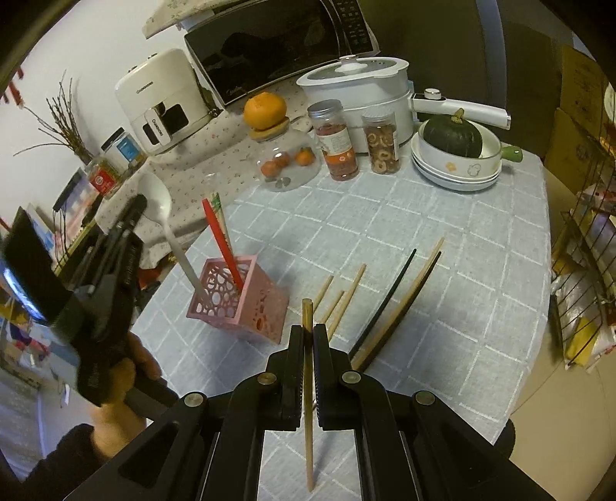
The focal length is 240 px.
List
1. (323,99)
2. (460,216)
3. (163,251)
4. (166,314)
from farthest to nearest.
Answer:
(163,251) > (166,314) > (323,99) > (460,216)

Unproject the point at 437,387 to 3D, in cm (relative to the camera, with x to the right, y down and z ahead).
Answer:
(13.6, 12.4, 20.5)

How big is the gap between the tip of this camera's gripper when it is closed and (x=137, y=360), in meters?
0.14

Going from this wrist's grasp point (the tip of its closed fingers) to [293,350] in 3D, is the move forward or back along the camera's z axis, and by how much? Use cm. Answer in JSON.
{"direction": "back", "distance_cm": 3.0}

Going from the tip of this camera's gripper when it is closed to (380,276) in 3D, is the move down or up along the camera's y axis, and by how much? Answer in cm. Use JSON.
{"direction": "up", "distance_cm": 3.0}

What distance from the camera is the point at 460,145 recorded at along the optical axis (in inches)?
10.25

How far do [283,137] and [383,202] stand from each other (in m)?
0.21

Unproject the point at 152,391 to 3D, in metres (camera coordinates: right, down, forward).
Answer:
(-0.132, 0.101, 0.148)

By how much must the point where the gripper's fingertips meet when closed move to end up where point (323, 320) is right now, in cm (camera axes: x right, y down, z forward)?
(1.7, 2.4, 16.0)

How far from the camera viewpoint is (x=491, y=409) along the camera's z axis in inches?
6.49

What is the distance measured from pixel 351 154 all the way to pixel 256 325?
319mm

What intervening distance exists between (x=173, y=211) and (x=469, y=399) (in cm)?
81.6

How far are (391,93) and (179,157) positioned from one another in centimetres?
56.0

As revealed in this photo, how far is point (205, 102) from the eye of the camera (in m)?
0.51

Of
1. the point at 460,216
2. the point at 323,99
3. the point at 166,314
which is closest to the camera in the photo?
the point at 460,216

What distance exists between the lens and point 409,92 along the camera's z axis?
344 millimetres

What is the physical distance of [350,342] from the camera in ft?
0.87

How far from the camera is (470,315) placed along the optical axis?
9.05 inches

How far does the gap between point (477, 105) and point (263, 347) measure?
554 millimetres

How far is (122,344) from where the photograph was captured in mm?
109

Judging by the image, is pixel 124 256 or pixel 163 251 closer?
pixel 124 256

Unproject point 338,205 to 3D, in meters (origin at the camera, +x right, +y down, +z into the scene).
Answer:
(0.049, -0.109, 0.386)

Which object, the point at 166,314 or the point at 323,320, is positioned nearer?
the point at 323,320

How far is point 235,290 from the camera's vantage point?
1.004ft

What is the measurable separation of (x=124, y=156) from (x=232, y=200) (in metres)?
0.39

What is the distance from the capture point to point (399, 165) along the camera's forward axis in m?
0.39

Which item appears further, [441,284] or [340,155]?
[340,155]
